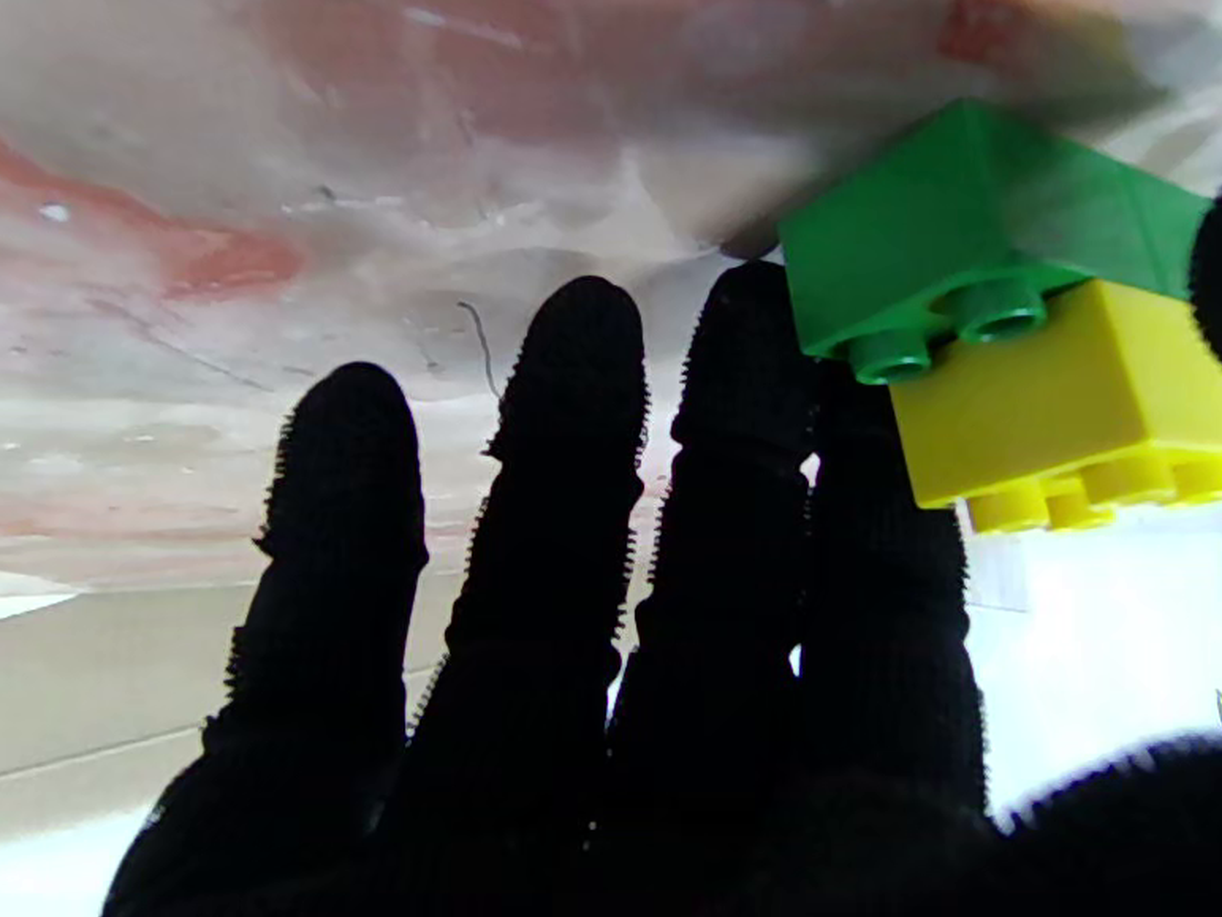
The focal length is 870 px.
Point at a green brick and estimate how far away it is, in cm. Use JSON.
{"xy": [990, 216], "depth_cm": 9.0}
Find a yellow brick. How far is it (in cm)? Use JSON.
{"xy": [1073, 422], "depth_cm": 9.5}
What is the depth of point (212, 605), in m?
0.406
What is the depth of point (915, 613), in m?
0.111
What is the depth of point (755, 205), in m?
0.115
